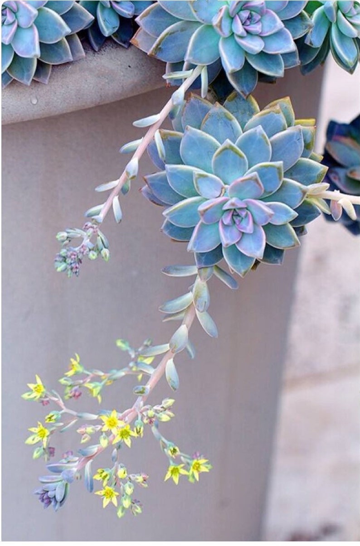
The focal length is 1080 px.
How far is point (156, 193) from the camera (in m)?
0.695
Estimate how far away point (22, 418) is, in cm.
91.5
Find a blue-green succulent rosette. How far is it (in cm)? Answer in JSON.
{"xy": [235, 180], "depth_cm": 66.2}
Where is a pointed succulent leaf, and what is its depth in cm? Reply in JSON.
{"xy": [174, 41], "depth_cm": 70.2}
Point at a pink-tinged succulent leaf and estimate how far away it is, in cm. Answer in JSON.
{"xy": [198, 149], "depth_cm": 67.7}
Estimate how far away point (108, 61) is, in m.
0.743
